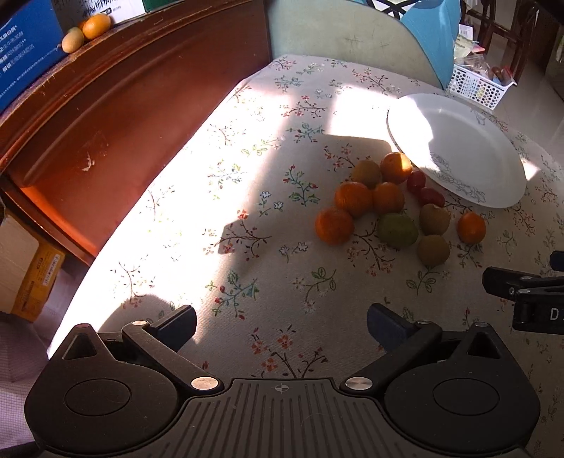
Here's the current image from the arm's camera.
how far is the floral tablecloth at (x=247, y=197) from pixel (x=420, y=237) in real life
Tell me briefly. Roughly 16.6 cm in a straight line.
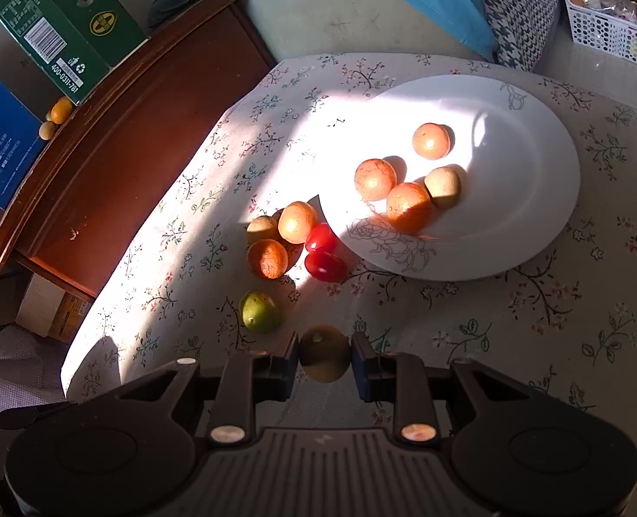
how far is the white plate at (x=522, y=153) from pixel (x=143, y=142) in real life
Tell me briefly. Roughly 41.3 cm in a straight line.
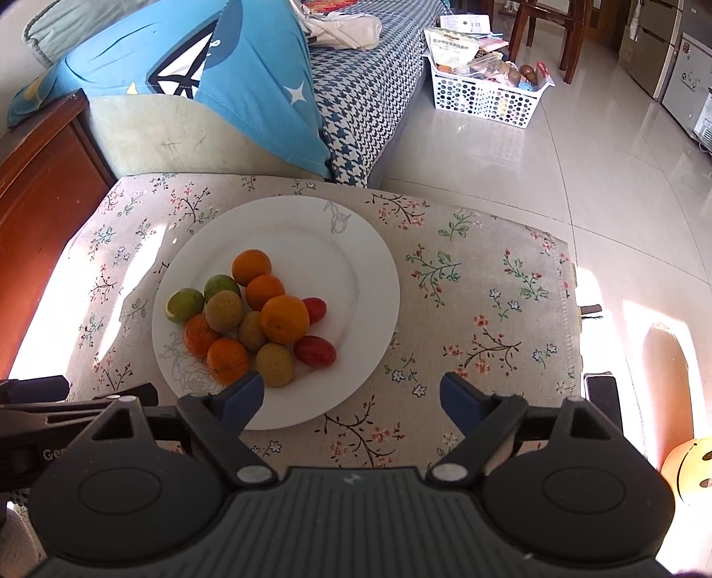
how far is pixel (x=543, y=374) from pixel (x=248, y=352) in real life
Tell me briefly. Roughly 21.9 cm in a straight line.
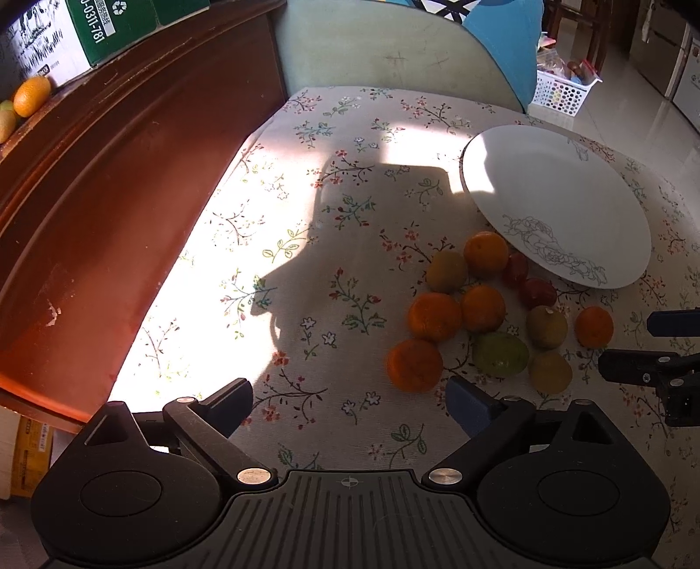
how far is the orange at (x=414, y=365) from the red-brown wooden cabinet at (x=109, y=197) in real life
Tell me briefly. Roughly 22.9 cm in a straight line.
